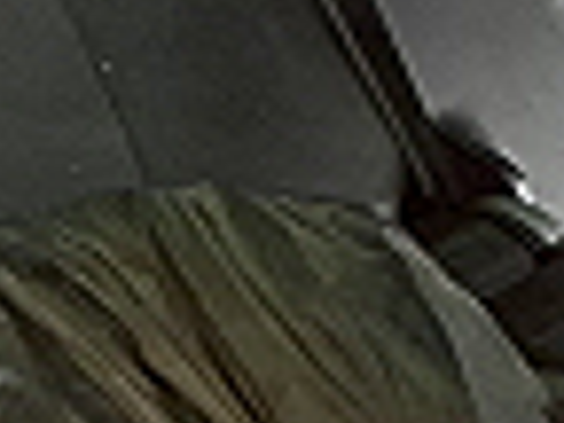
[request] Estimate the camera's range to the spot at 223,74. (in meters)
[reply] approx. 0.474 m
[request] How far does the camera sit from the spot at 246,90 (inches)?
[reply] approx. 18.8 in
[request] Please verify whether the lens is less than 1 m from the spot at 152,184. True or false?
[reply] true
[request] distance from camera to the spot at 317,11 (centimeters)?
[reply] approx. 49.7 cm
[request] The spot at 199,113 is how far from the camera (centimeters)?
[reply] approx. 46.3 cm
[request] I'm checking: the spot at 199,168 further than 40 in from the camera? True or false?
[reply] false
